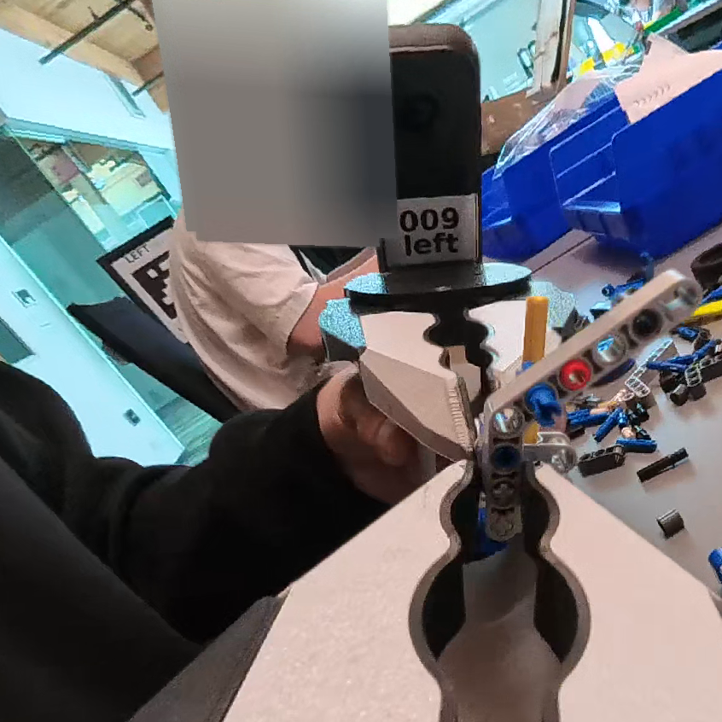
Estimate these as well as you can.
1. Along the viewing direction, how far away is the surface at (397, 317)?
approximately 25.4 cm
2. Is the surface at (666, 428) more than 80 cm from where the picture was taken?
no
3. Answer this for the image: the surface at (476, 91) closer to the camera than the surface at (594, 278)?
yes
